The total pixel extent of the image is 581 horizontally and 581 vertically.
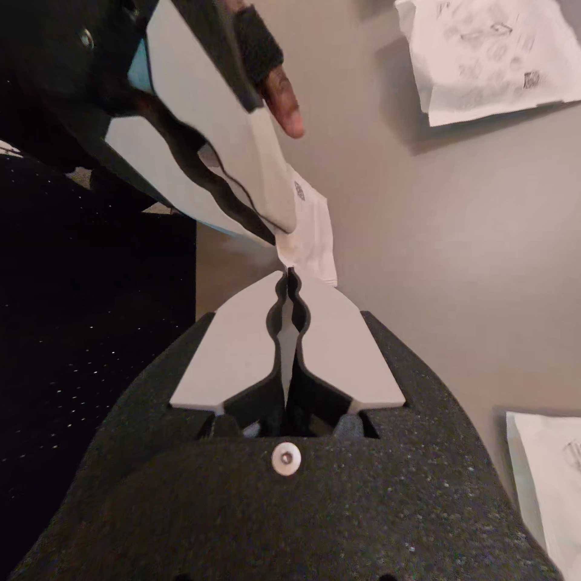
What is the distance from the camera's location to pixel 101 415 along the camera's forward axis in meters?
0.177

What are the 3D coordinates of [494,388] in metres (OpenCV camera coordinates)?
(0.143, 0.069, 0.171)

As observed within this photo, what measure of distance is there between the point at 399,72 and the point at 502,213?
16.8 centimetres

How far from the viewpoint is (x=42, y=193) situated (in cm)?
18.8

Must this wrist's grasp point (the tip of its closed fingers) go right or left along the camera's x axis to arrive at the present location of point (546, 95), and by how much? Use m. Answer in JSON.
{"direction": "right", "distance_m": 0.195}

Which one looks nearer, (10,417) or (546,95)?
(10,417)

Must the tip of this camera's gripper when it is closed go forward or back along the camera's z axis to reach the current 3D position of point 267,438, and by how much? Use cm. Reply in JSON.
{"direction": "back", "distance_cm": 9.1}

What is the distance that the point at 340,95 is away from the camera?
9.78 inches

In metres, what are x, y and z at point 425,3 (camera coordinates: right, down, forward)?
(0.109, -0.233, 0.197)

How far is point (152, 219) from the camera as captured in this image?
262 mm

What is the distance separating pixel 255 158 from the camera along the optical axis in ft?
0.342

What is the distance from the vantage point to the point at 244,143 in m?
0.101

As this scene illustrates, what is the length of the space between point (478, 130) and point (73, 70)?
270 mm

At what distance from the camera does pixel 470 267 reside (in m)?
0.188

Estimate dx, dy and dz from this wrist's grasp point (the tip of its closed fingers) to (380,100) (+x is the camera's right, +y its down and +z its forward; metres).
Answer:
(0.088, -0.173, 0.091)

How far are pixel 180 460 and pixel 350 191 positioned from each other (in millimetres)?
232

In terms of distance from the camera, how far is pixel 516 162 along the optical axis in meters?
0.191

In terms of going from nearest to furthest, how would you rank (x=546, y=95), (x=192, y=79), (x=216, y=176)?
(x=192, y=79) → (x=216, y=176) → (x=546, y=95)

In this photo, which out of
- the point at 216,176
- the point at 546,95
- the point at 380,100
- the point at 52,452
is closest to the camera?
the point at 216,176

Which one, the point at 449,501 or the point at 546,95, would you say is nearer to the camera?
the point at 449,501

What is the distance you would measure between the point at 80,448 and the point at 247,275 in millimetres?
177

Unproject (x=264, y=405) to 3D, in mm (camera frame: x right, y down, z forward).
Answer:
(-8, 34, 72)

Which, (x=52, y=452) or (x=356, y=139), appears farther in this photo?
(x=356, y=139)

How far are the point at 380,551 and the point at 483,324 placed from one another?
0.191m

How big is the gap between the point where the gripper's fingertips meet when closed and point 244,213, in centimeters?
4.2

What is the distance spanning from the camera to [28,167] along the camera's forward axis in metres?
0.190

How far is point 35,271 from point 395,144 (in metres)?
0.301
